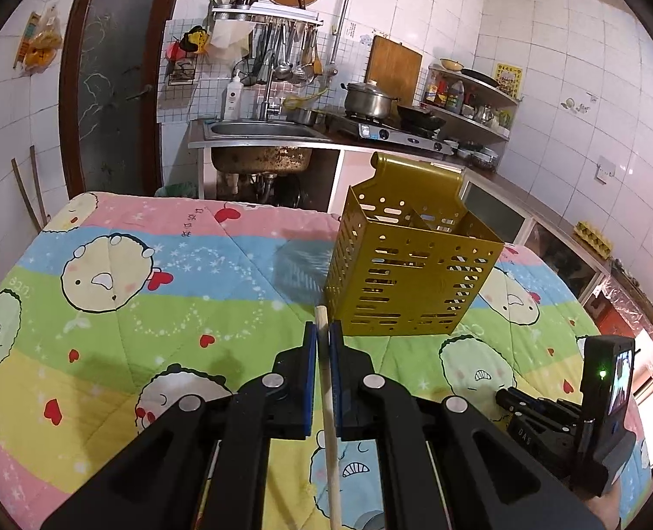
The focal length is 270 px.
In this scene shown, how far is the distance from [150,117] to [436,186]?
4.780 feet

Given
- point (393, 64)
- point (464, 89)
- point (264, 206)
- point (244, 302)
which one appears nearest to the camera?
point (244, 302)

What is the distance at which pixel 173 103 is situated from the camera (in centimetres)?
102.9

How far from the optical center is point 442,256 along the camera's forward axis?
21.6 centimetres

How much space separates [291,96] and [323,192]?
61.4 cm

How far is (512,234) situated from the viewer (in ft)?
4.063

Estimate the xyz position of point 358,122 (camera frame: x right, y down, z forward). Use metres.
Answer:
(0.149, -0.664, 1.116)

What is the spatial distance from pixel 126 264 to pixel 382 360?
12.44 inches

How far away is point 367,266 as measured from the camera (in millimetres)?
213

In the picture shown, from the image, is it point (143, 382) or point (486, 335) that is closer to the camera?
point (143, 382)

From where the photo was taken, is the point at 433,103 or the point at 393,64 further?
the point at 433,103

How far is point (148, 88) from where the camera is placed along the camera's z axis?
0.904 metres

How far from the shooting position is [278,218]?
1.312 feet

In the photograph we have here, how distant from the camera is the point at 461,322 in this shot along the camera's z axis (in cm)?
30.3

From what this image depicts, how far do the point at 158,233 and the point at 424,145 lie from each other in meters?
1.379

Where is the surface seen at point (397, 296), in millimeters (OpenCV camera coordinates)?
(65, 28, 237)

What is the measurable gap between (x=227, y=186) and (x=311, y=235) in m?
1.266

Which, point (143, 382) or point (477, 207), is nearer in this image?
point (143, 382)

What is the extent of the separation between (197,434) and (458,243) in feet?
0.731

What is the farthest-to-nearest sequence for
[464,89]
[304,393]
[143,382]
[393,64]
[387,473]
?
1. [464,89]
2. [393,64]
3. [143,382]
4. [304,393]
5. [387,473]

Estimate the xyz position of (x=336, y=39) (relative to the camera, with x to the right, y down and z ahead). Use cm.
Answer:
(6.4, -129.5, 112.0)

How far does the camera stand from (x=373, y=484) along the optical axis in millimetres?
146

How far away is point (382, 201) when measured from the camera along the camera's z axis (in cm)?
25.9
